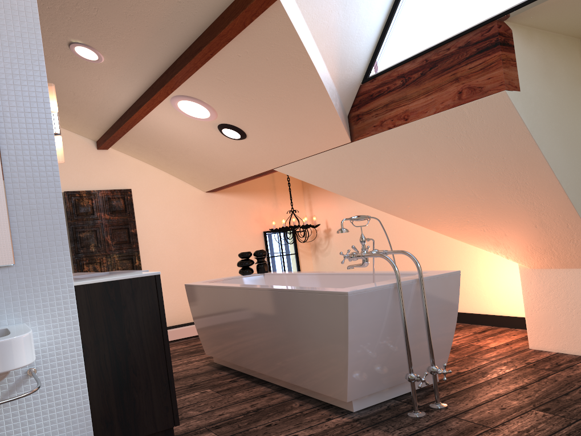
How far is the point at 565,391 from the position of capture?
8.37 ft

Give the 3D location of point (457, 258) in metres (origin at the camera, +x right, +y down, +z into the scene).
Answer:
(1.50, 0.37, 4.53)

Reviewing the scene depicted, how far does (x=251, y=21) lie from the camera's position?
2.63 m

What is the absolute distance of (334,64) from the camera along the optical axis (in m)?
3.20

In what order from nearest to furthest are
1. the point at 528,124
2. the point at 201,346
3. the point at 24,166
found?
the point at 24,166
the point at 528,124
the point at 201,346

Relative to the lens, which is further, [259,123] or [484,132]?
[259,123]

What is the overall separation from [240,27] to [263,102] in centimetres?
82

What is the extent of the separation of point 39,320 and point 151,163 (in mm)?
3915

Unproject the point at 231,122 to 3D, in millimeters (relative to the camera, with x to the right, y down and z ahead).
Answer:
(-448, -728, 3889)

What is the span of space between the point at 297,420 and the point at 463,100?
6.32 feet

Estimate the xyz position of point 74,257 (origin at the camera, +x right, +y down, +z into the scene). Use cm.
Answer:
(-208, 38, 486)

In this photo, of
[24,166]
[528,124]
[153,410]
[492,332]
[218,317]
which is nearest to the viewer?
[24,166]

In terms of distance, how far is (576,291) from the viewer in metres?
3.12

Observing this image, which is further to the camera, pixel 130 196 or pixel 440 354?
pixel 130 196

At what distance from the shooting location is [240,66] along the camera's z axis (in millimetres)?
3120

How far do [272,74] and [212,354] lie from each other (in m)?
2.09

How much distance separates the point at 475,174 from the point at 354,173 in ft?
3.19

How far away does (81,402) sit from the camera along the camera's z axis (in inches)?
66.0

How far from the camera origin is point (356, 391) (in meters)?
2.50

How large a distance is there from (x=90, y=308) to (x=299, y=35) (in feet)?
5.64

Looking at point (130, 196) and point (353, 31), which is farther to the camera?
point (130, 196)

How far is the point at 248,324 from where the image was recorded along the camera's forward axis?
127 inches

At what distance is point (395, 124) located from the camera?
10.6 ft
